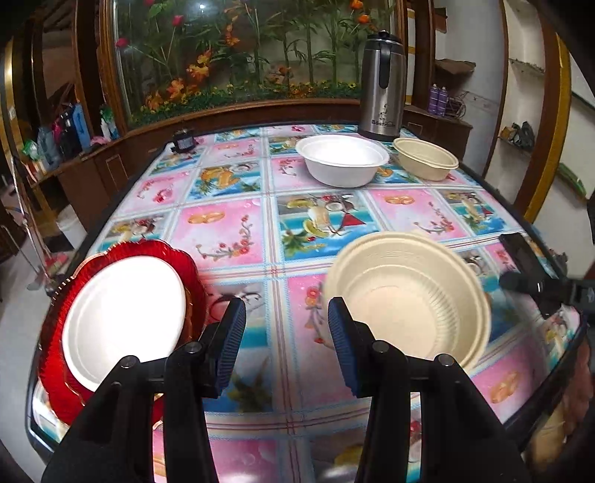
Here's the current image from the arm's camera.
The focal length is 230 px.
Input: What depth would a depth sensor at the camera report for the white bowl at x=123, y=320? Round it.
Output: Around 16 cm.
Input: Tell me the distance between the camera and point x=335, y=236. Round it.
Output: Around 27 cm.
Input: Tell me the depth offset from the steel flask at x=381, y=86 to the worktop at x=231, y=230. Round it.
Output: Around -14 cm.
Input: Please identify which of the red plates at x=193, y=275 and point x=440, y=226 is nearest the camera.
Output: The red plates at x=193, y=275.
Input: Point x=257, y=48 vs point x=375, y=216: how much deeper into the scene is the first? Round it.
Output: Around 66 cm.
